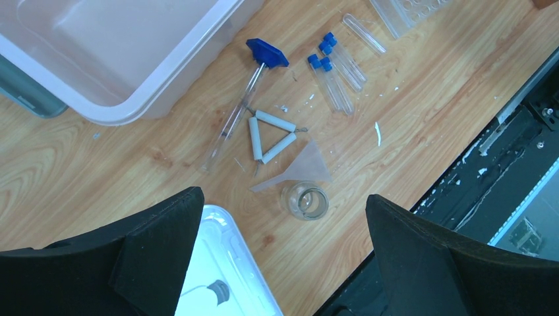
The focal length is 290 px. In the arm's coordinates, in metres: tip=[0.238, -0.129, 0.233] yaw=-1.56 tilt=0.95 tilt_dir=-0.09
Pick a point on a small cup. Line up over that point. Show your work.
Small cup: at (303, 195)
Where the gripper would land: (261, 187)
Offset right in the picture ~ 0.041 m
Offset up in the picture ~ -0.006 m
Picture right, in the arm's axes = (cos(yaw), sin(yaw)) = (cos(-1.56), sin(-1.56)) = (0.011, -1.000)
Picture up, in the arm's axes = (-sin(yaw), cos(yaw)) = (1.000, 0.011)
Move = offset right * picture right + offset up * picture up = 0.041 * (0.011, -1.000) + (-0.006) * (1.000, 0.011) = (-0.006, -0.041) m
Target = tip + move = (0.238, -0.129) + (-0.006, -0.041) = (0.232, -0.170) m
Distance to move = sqrt((-0.006)**2 + (-0.041)**2) = 0.041 m
Lined up already (within 0.02 m)? 0.041 >= 0.02, so no
